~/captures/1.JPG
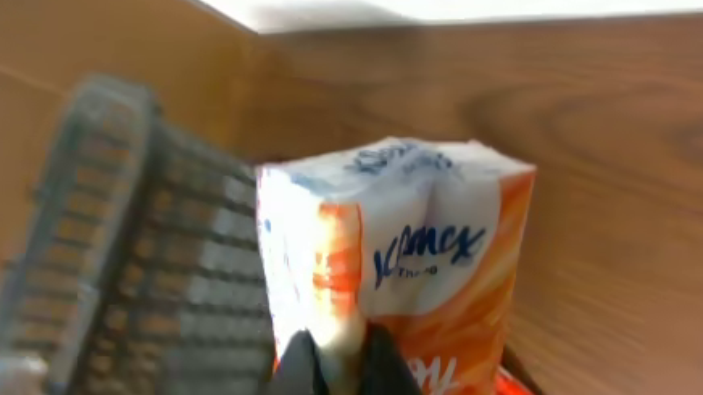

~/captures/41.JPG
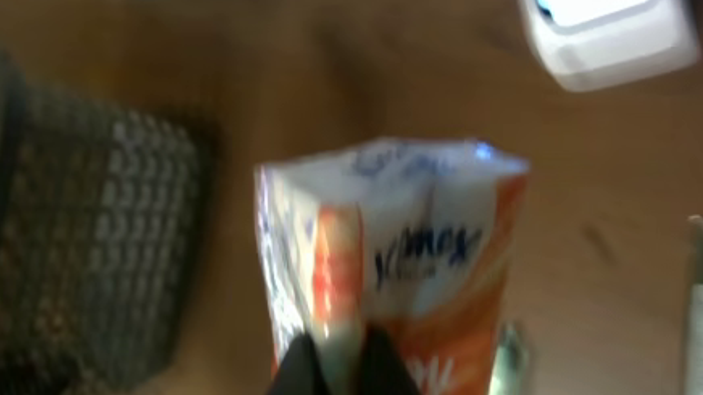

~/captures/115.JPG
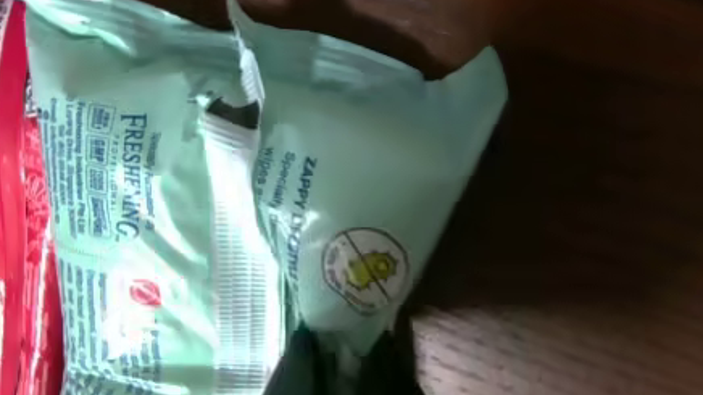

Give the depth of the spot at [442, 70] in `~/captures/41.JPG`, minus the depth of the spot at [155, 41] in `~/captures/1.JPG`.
-10.5 inches

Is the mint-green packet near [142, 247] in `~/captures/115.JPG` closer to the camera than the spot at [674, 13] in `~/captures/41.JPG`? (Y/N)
Y

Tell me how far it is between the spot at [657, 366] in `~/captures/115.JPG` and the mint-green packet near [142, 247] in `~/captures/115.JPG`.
around 3.8 inches

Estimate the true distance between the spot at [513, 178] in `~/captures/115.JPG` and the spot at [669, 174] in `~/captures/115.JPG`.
around 0.9 inches

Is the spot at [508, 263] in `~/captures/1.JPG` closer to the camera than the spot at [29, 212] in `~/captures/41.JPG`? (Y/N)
Y

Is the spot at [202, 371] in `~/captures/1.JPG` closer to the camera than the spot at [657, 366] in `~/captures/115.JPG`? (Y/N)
N

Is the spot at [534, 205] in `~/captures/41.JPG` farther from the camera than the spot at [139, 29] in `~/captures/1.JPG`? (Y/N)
N

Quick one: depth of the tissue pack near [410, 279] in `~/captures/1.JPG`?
around 4.0 inches

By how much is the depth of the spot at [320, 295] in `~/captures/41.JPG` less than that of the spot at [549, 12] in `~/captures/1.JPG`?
16.4 inches

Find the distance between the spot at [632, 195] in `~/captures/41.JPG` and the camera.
around 14.8 inches

